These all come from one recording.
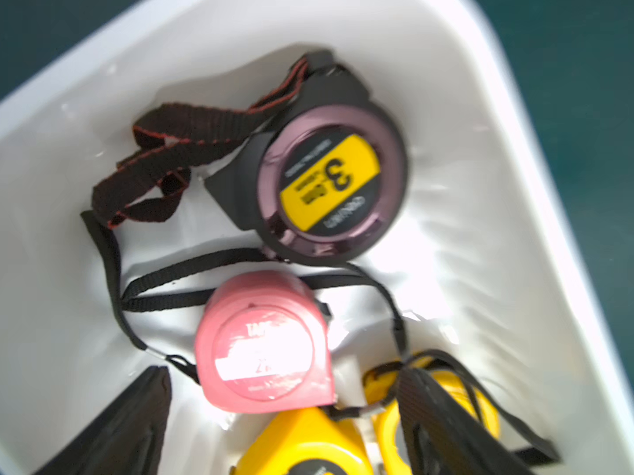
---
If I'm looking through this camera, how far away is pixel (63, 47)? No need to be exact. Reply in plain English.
103 mm from the camera.

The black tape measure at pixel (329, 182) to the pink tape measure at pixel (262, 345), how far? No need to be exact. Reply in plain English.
66 mm

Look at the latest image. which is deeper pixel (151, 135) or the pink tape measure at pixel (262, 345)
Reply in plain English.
the pink tape measure at pixel (262, 345)

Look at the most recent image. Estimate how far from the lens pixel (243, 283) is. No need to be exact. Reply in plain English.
124 mm or so.

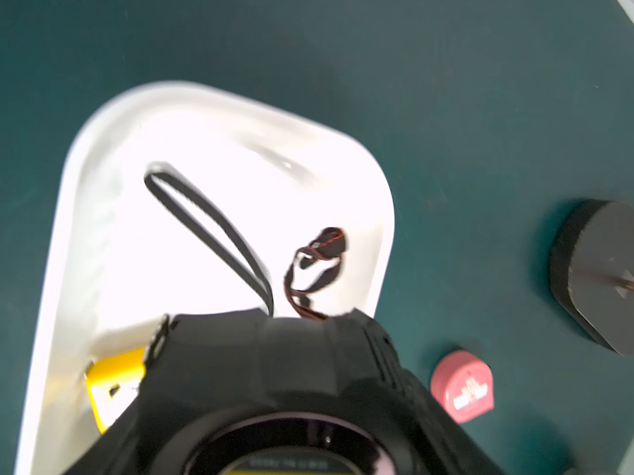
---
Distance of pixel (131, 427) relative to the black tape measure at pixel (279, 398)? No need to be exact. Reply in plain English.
I'd say 31 mm.

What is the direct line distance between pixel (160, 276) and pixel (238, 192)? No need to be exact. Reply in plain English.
~72 mm

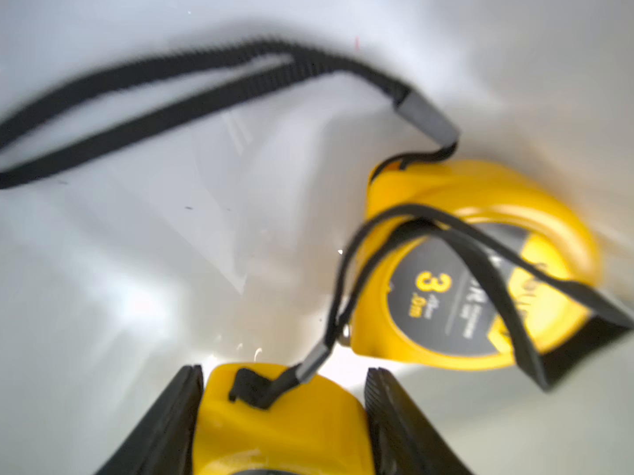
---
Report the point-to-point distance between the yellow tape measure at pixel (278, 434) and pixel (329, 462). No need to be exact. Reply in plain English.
My estimate is 12 mm.

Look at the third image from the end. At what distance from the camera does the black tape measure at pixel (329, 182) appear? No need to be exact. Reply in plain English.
96 mm.

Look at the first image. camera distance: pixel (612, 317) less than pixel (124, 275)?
No

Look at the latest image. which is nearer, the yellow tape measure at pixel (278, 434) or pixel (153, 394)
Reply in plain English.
That would be the yellow tape measure at pixel (278, 434).

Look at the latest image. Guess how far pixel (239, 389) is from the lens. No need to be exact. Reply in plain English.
Maybe 75 mm.

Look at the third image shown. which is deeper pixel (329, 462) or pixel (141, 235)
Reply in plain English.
Pixel (141, 235) is deeper.

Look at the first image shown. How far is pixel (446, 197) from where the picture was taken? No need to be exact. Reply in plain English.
It's roughly 115 mm from the lens.

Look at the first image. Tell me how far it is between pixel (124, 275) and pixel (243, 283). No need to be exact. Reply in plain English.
Around 55 mm, point to point.

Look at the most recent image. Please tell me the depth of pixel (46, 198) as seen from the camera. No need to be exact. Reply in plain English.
It's 91 mm away.

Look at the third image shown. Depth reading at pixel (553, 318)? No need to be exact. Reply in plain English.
It's about 85 mm away.

